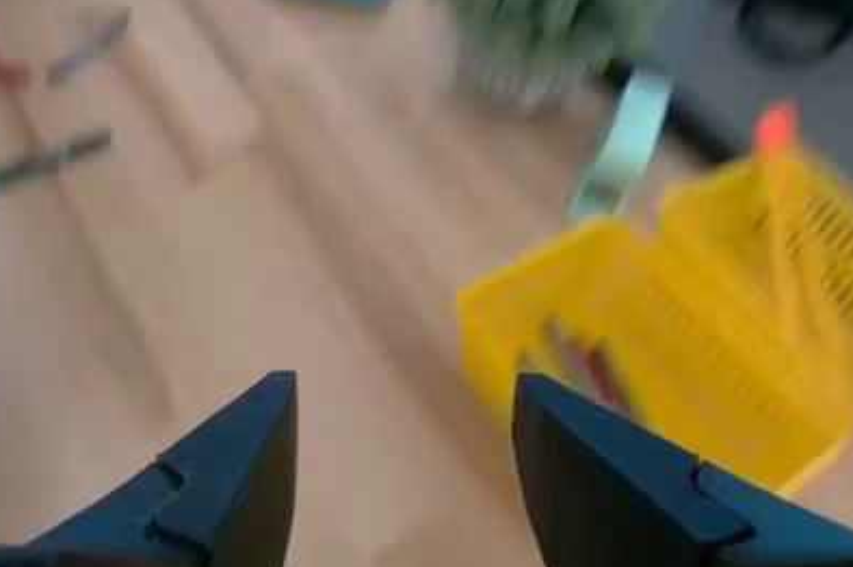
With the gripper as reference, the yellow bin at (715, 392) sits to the right.
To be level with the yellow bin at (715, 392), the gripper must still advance 8 in.
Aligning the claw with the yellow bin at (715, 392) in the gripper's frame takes 7 in right and 5 in down.
